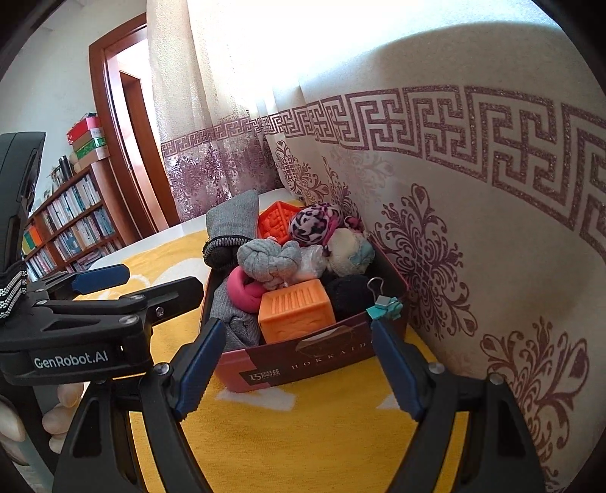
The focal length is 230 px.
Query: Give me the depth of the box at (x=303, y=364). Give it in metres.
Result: Roughly 0.177 m from the viewpoint.
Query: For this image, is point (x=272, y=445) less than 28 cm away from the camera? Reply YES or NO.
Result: YES
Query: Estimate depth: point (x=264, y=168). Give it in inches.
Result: It's about 26.9 in away.
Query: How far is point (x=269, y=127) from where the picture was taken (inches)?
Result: Roughly 20.0 in.
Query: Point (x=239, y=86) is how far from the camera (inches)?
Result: 20.6 in, roughly.
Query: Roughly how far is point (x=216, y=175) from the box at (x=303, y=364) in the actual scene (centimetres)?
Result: They're about 72.6 cm apart.
